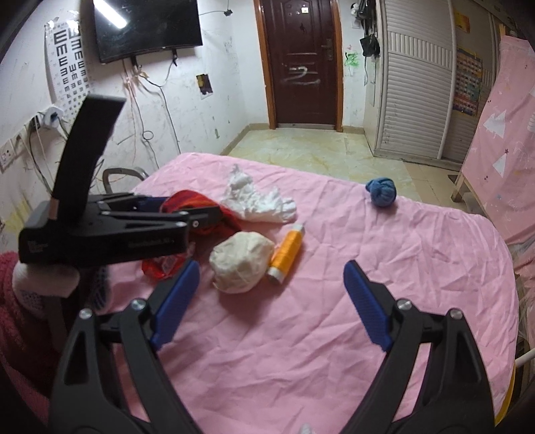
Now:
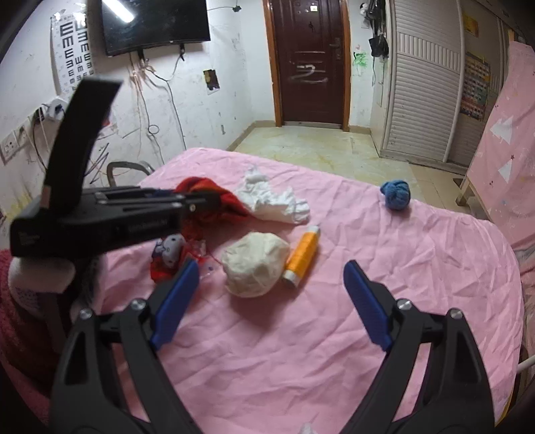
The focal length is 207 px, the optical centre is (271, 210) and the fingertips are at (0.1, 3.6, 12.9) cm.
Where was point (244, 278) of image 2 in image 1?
[229, 274]
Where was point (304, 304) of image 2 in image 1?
[288, 300]
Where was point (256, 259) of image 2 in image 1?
[240, 256]
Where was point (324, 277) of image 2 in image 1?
[308, 273]
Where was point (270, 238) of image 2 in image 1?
[253, 236]
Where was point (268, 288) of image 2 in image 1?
[252, 284]
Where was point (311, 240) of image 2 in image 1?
[295, 238]
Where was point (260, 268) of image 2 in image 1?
[243, 264]
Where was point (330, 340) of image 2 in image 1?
[314, 334]
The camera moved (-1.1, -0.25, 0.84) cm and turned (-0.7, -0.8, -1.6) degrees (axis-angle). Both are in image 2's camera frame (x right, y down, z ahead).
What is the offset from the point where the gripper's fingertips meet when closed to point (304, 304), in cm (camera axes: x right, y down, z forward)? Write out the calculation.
In image 1: (288, 300)
Lens distortion: small
Corrected for the turn = (288, 300) rotated by (0.7, 0.8, 1.6) degrees = (288, 298)
Shift in x = 288 − 304 = -16 px
Pixels from centre = 288 − 271 = 17 px
Depth = (focal length × move right − pixels from centre × move ahead) / shift = (207 × (-1.1) − 17 × 0.84) / (-16) = (-227.7 − 14.28) / (-16) = -241.98 / (-16) = 15.1 cm
Right of the camera ≈ 2.6 cm
Down from the camera ≈ 7.6 cm
Offset = (right, down, depth) − fingertips = (2.6, 7.6, 15.1) − (0.1, 3.6, 12.9) = (2.5, 4.0, 2.2) cm
Between the fingers? no
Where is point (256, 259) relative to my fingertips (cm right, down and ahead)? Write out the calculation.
In image 1: (240, 256)
Lens distortion: too large to triangulate
Estimated depth ≈ 13.2 cm
Right of the camera = (x − centre x) × depth / focal length = (256 − 271) × 13.2 / 207 = -1.0 cm
Down from the camera = (y − centre y) × depth / focal length = (259 − 210) × 13.2 / 207 = 3.1 cm
Offset = (right, down, depth) − fingertips = (-1.0, 3.1, 13.2) − (0.1, 3.6, 12.9) = (-1.1, -0.5, 0.3) cm
Between the fingers? yes
